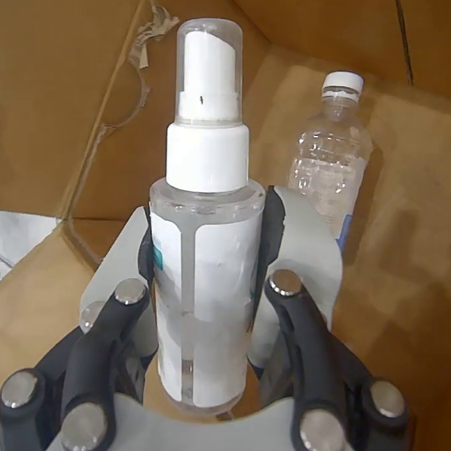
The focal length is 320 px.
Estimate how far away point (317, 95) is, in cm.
29.4
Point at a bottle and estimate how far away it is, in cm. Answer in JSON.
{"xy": [206, 209], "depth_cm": 9.4}
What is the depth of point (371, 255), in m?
0.261
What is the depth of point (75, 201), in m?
0.264
